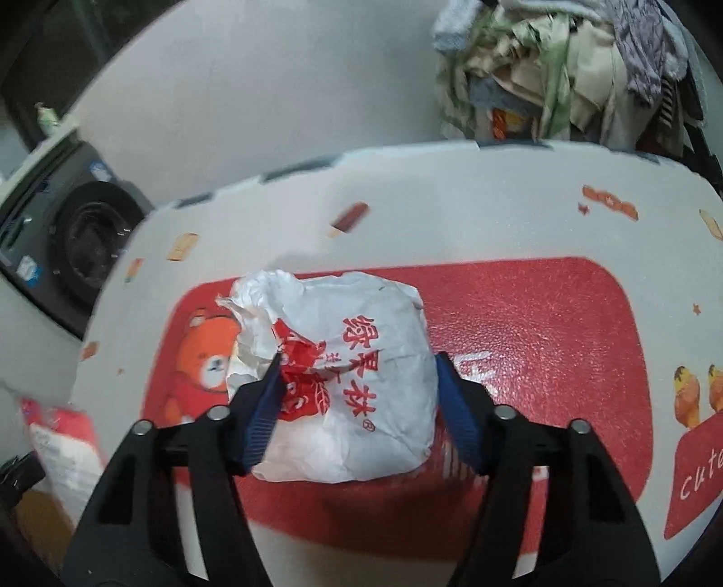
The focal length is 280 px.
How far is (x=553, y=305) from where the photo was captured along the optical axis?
5.39 inches

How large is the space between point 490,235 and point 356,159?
0.174 m

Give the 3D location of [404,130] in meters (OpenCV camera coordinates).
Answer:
(0.146, -0.548, 0.842)

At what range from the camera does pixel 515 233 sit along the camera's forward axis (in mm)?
172

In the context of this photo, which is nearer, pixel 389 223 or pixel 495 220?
pixel 495 220

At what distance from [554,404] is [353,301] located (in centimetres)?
11.6

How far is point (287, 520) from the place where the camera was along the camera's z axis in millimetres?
109

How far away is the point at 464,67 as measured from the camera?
512 mm

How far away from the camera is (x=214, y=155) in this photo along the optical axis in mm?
812

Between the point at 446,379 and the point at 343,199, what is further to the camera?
the point at 343,199

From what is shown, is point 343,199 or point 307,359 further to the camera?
point 343,199

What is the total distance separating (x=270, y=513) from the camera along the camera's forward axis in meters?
0.113

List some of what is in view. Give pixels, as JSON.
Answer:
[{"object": "dark washing machine", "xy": [86, 244]}]

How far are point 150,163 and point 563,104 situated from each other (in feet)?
4.085

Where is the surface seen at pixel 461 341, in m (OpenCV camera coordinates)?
(0.055, 0.029, 0.144)

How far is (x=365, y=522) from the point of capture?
103 millimetres

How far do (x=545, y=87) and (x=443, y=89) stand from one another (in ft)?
1.346

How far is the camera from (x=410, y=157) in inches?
10.08
